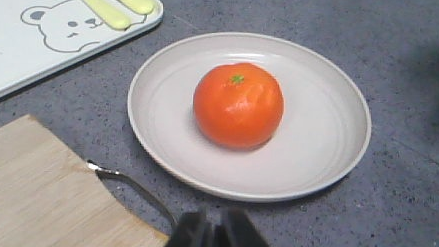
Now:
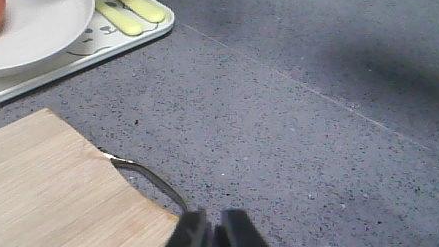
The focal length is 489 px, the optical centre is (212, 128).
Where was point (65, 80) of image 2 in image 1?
[49, 80]
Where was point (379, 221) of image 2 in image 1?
[372, 234]
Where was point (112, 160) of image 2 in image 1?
[97, 172]
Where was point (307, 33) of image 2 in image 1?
[302, 25]
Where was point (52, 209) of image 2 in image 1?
[35, 228]
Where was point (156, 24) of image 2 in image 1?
[144, 16]
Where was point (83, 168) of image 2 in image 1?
[67, 181]
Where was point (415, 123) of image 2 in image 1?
[411, 125]
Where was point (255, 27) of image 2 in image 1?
[248, 18]
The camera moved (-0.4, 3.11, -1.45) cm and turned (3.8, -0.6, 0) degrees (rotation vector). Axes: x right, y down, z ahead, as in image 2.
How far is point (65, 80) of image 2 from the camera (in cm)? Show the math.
Match in image 1: (49, 80)
Lens distortion: small
Corrected for the turn = (49, 80) rotated by (-3.8, 0.6, 0) degrees = (55, 113)
Disparity in y = 113 - 80 = 33 px
Pixels from centre = 113 - 128 = -15 px
Depth = (focal length * move down - pixels from centre * move ahead) / disparity = (489 * 3.11 - (-15) * (-1.45)) / 33 = (1520.79 - 21.75) / 33 = 1499.04 / 33 = 45.4 cm
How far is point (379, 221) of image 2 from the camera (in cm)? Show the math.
Match in image 1: (372, 234)
Lens distortion: small
Corrected for the turn = (372, 234) rotated by (-3.8, 0.6, 0) degrees = (380, 269)
Disparity in y = 269 - 221 = 48 px
Pixels from centre = 269 - 128 = 141 px
Depth = (focal length * move down - pixels from centre * move ahead) / disparity = (489 * 3.11 - 141 * (-1.45)) / 48 = (1520.79 - (-204.45)) / 48 = 1725.24 / 48 = 35.9 cm
